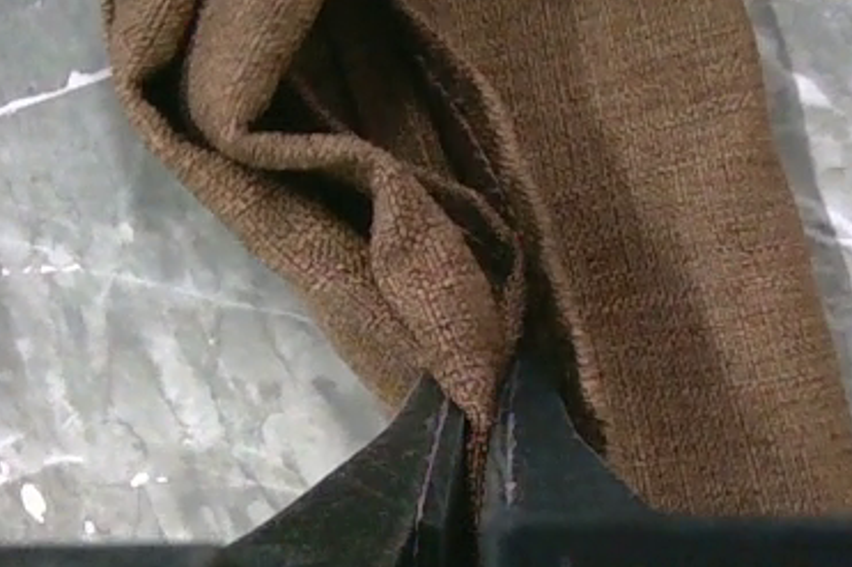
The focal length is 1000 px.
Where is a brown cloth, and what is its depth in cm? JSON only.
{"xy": [437, 53], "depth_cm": 16.5}
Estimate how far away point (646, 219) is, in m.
0.16
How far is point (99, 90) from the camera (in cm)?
20.7
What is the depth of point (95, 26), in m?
0.21
